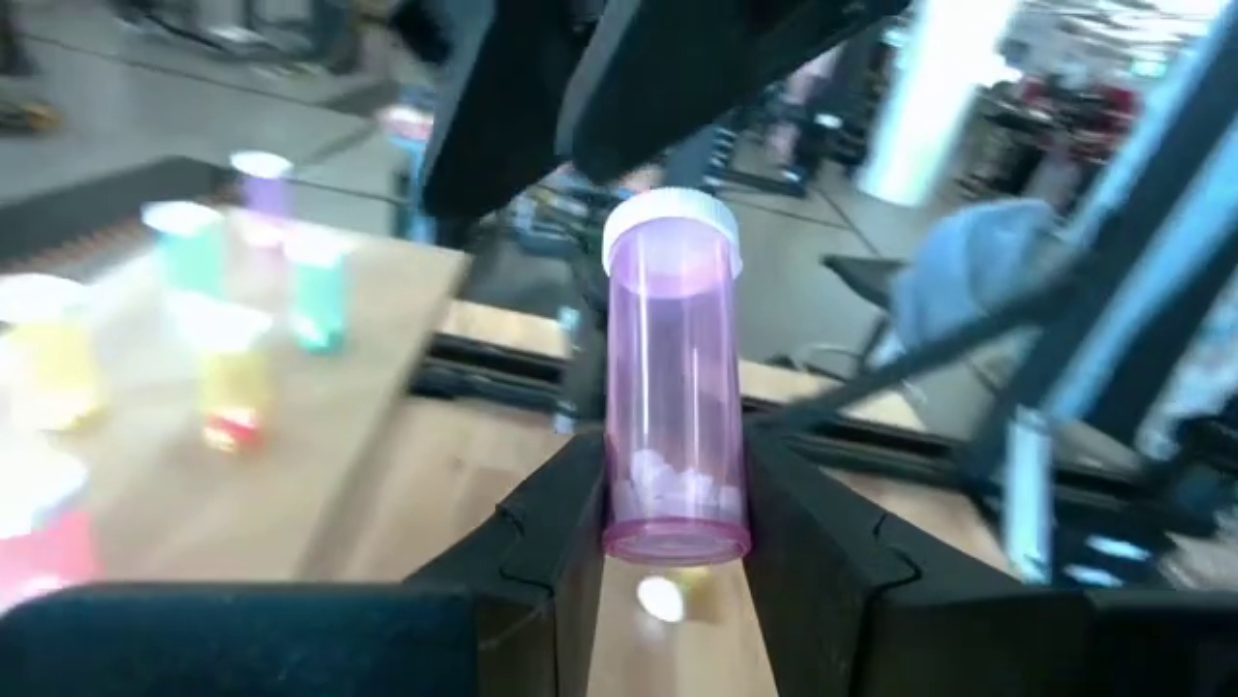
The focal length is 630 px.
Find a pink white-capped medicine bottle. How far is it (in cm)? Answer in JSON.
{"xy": [677, 525], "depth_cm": 8.8}
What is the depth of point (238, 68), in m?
4.460
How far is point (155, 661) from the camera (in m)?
0.035
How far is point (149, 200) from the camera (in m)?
2.591
